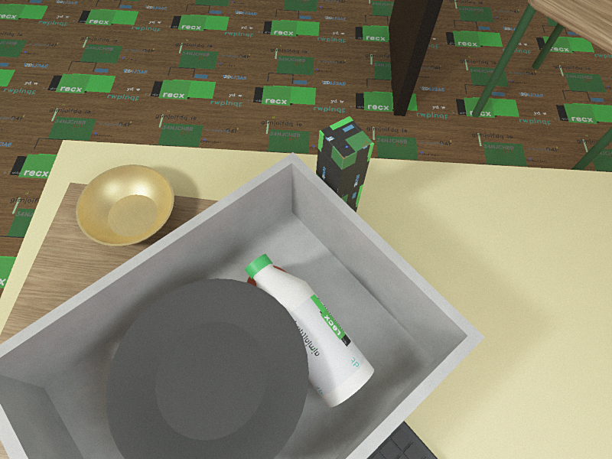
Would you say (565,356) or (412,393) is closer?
(412,393)

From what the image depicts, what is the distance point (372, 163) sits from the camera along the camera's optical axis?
68.7 centimetres

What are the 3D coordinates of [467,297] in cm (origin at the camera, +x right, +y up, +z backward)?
(21.6, -9.1, -58.7)

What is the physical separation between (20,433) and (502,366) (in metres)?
0.524

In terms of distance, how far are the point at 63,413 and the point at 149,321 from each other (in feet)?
0.527

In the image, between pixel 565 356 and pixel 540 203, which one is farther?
pixel 540 203

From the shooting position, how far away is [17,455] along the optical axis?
1.241 feet

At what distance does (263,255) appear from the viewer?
0.494m

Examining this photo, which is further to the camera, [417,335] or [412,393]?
[417,335]

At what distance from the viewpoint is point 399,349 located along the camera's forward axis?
21.57 inches

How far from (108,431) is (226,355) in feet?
0.572

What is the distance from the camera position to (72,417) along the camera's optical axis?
19.68 inches

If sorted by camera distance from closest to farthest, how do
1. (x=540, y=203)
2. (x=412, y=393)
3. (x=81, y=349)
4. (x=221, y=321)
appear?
(x=412, y=393) < (x=221, y=321) < (x=81, y=349) < (x=540, y=203)

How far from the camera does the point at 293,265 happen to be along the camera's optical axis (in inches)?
23.49

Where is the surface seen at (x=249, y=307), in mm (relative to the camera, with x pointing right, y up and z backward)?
(-61, -84, -471)

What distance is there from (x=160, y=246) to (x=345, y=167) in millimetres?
218

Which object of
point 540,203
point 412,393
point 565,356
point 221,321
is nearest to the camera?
point 412,393

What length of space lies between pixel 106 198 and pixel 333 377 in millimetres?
410

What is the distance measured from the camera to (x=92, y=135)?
1490mm

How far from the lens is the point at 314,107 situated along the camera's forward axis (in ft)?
5.181

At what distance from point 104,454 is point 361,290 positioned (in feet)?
1.163

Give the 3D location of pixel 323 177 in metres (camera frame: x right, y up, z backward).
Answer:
(0.021, 0.063, -0.531)

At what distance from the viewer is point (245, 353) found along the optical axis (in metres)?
0.456
